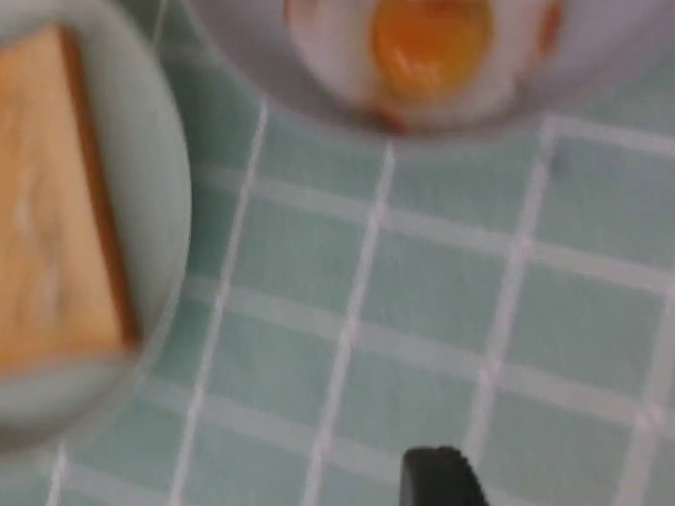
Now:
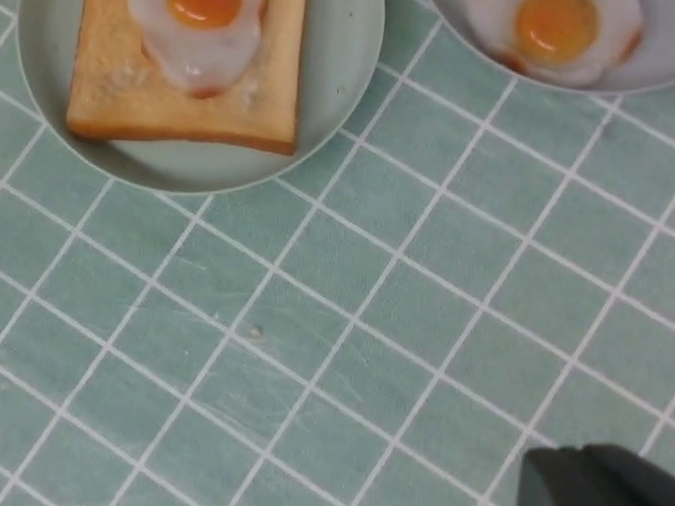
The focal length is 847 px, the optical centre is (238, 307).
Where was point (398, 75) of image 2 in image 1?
[238, 183]
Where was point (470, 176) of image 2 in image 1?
[381, 293]
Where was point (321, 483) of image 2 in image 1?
out of view
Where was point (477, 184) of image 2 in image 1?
[394, 301]
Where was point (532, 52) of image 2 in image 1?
[407, 91]
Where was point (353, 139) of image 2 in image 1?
[207, 297]
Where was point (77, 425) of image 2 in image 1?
out of view
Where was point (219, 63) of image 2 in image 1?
[1, 264]
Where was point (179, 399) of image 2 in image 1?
out of view
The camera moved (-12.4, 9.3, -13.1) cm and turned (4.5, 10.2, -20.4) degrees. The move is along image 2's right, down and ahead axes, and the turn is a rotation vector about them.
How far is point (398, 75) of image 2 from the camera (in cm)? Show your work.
In image 1: (238, 183)
Lens distortion: small
Without the rotation = (238, 183) rotated by (-4.5, -10.2, 20.4) degrees = (121, 229)
Shift in x = 121 - 398 = -277 px
Pixels from centre = 121 - 238 = -117 px
Depth = (focal length * move right - pixels from centre * move ahead) / shift = (847 * (-12.4) - (-117) * (-13.1)) / (-277) = (-10502.8 - 1532.7) / (-277) = -12035.5 / (-277) = 43.4 cm
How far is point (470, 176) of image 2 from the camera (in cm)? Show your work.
In image 1: (381, 293)
Lens distortion: small
Without the rotation = (381, 293) rotated by (-4.5, -10.2, 20.4) degrees = (216, 382)
Shift in x = 216 - 470 = -254 px
Pixels from centre = 216 - 238 = -22 px
Depth = (focal length * move right - pixels from centre * move ahead) / shift = (847 * (-12.4) - (-22) * (-13.1)) / (-254) = (-10502.8 - 288.2) / (-254) = -10791 / (-254) = 42.5 cm
